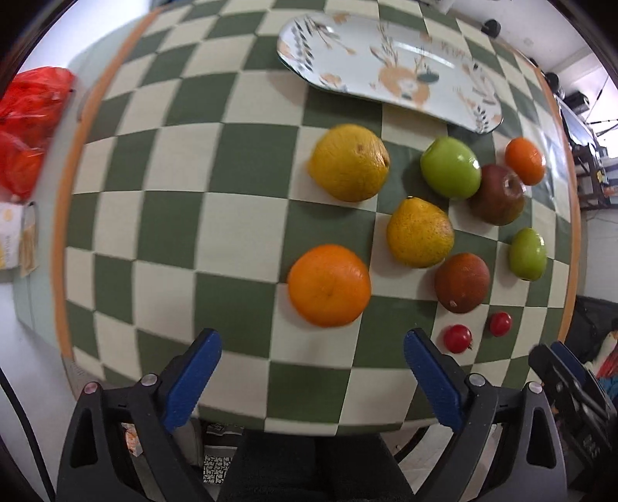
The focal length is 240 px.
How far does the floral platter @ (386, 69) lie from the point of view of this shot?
18.9 centimetres

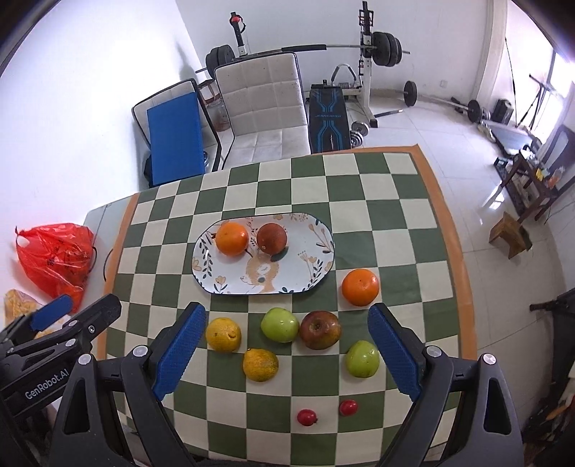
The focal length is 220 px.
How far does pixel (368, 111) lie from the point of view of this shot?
161.2 centimetres

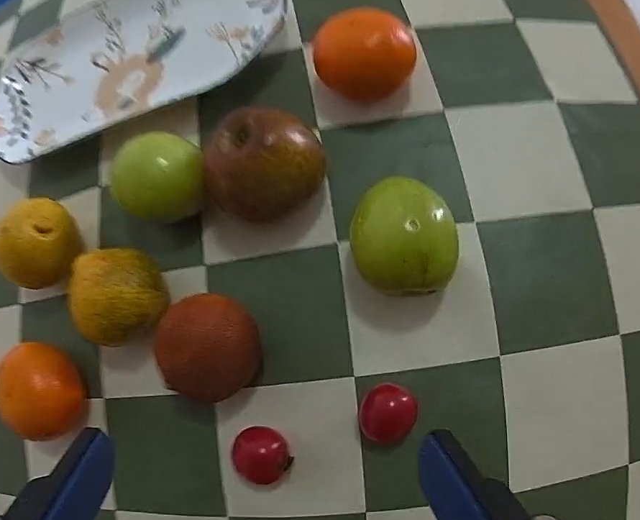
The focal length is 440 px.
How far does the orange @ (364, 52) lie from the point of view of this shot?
22.5 centimetres

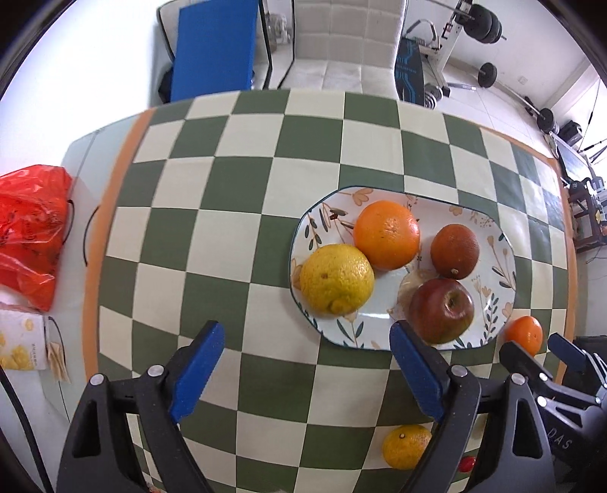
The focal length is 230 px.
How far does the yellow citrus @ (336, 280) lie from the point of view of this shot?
16.7 centimetres

